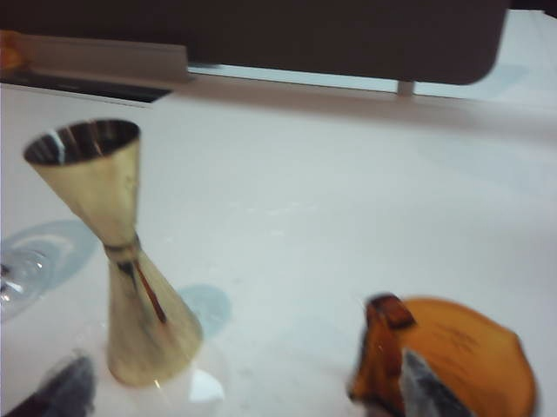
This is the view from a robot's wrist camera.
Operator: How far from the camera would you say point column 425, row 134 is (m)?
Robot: Around 0.427 m
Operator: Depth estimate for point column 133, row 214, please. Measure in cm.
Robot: Around 17.0 cm
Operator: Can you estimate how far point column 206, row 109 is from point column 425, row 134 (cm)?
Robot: Around 27.2 cm
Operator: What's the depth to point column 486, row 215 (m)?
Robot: Around 0.307 m
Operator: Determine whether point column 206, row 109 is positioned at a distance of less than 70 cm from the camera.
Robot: Yes
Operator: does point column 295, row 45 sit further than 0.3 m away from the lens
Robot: Yes
